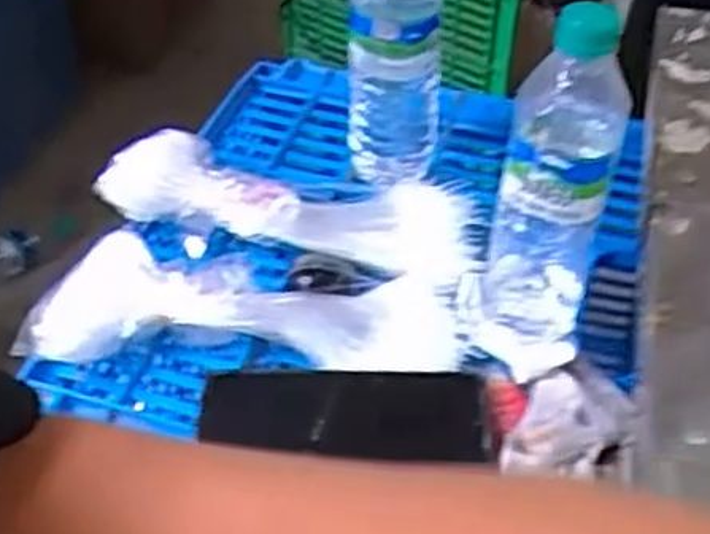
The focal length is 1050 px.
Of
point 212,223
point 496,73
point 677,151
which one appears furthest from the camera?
point 496,73

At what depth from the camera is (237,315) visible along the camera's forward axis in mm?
650

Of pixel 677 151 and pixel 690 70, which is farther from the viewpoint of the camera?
pixel 690 70

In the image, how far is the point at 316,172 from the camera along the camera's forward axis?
804 millimetres

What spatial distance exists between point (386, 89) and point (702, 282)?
26.4 cm

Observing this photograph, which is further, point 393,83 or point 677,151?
point 393,83

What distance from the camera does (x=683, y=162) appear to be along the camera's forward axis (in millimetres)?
644

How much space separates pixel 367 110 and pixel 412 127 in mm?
47

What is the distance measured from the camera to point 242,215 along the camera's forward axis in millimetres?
705

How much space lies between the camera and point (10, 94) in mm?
1628

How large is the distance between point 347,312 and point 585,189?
0.556 ft

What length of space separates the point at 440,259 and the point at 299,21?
3.457 ft

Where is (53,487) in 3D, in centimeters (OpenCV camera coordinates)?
(-8.0, 5.8, 28.2)

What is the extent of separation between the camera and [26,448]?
295 millimetres

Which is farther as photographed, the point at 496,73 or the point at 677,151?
the point at 496,73

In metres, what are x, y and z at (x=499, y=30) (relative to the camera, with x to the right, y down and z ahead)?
(0.192, -0.313, 1.366)

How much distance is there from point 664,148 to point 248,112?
36.8 cm

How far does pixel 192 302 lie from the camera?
0.65 meters

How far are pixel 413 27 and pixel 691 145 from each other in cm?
19.5

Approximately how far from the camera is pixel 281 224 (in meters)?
0.70

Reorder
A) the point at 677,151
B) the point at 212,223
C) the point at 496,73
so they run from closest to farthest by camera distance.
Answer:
the point at 677,151 < the point at 212,223 < the point at 496,73

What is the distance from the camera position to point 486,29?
1.38 meters

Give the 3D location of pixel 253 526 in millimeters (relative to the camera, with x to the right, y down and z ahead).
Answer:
(-23, 58, 240)
